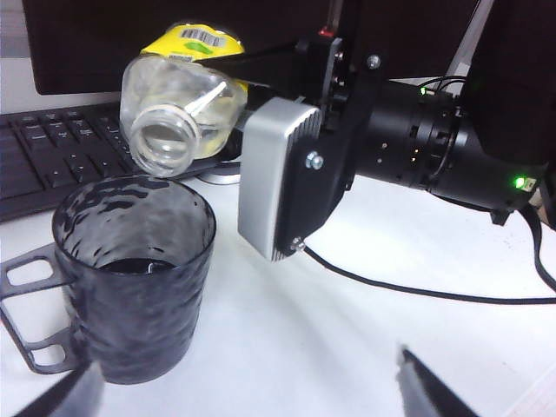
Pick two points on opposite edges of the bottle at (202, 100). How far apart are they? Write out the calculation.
True size ≈ 6.6 cm
Edge pixels: (121, 100), (246, 100)
Size in the image = 246 - 121 = 125 px
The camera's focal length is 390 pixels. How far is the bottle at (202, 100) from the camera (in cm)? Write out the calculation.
Depth = focal length * true size / size in the image = 390 * 6.6 / 125 = 20.6 cm
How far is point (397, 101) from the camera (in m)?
0.209
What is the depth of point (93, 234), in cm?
22.4
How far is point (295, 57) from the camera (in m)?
0.197
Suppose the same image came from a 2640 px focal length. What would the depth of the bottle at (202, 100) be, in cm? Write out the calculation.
Depth = focal length * true size / size in the image = 2640 * 6.6 / 125 = 139.4 cm
